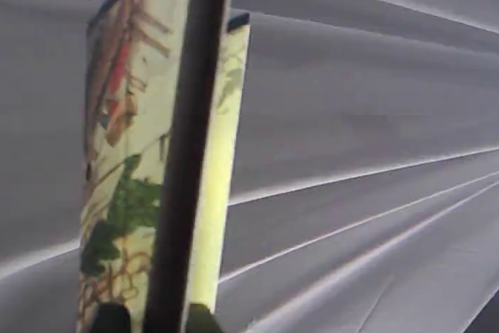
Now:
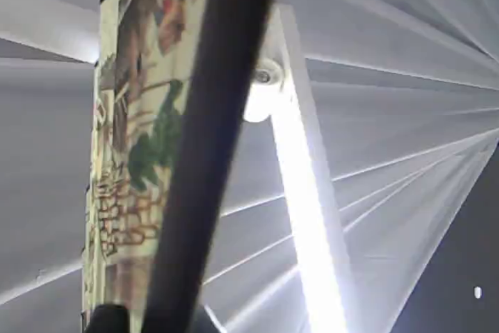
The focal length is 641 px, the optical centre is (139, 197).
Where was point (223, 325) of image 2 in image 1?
[283, 304]
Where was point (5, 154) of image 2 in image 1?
[79, 92]
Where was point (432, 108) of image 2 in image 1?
out of view
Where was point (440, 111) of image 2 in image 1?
out of view
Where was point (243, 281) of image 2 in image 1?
[314, 260]
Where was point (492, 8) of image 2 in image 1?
out of view
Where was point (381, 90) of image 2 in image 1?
out of view
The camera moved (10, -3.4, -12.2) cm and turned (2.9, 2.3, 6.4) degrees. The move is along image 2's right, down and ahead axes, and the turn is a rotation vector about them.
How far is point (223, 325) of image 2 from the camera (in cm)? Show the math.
Same point in image 1: (283, 304)
Lens distortion: small
Without the rotation = (283, 304) rotated by (-2.9, -2.3, -6.4) degrees = (270, 321)
Disparity in x = 270 - 223 = 47 px
Pixels from centre = 270 - 139 = 131 px
Depth = (focal length * move right - pixels from centre * move ahead) / disparity = (641 * 10 - 131 * (-12.2)) / 47 = (6410 - (-1598.2)) / 47 = 8008.2 / 47 = 170.4 cm
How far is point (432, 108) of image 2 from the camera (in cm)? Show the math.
Same point in image 1: out of view, so can't triangulate
Estimated depth: about 138.7 cm
